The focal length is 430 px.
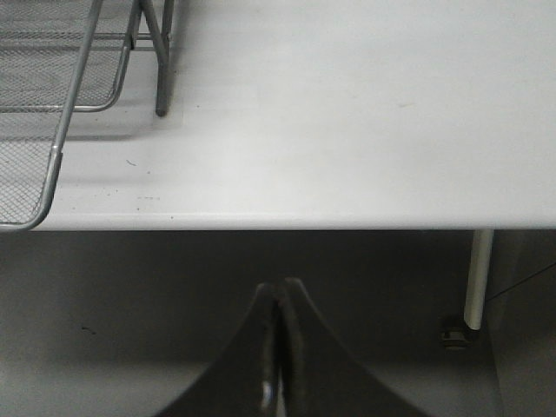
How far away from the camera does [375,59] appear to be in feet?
1.498

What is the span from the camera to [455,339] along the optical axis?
1.065m

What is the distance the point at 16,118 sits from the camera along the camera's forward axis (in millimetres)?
433

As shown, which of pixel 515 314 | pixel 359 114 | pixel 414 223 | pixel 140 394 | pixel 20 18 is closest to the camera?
pixel 414 223

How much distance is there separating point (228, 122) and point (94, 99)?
0.123 meters

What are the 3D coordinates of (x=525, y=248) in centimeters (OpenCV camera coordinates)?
(46.7, 9.4, 80.6)

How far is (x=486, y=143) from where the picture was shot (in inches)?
16.07

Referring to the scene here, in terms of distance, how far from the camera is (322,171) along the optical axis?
0.400 m

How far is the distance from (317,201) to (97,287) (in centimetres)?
94.7

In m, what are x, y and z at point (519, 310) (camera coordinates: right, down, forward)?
(0.479, 0.220, 0.845)

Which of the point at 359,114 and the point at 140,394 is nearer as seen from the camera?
the point at 359,114

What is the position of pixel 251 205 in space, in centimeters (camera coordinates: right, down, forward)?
(-2.2, 0.6, 38.7)

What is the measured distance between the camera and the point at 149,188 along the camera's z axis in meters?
0.396

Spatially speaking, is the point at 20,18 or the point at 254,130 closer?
the point at 254,130

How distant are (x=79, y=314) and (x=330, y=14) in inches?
39.24

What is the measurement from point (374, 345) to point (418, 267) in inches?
9.40

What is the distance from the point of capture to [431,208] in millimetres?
382

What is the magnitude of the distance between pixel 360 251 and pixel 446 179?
79.2 cm

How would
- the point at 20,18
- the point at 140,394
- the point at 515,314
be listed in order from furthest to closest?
the point at 140,394 → the point at 515,314 → the point at 20,18

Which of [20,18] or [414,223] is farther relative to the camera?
[20,18]

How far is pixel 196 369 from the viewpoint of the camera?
41.67 inches

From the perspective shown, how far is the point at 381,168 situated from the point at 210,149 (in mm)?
163

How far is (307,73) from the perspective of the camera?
451 millimetres
